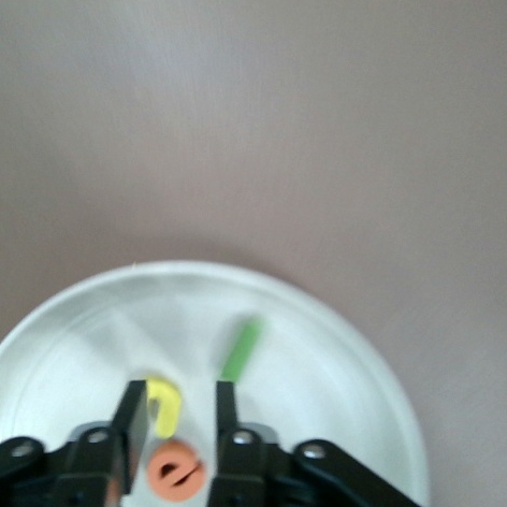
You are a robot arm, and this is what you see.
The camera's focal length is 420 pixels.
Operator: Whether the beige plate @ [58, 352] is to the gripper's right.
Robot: Nope
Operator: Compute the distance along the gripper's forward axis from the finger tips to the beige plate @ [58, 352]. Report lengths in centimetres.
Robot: 2.4
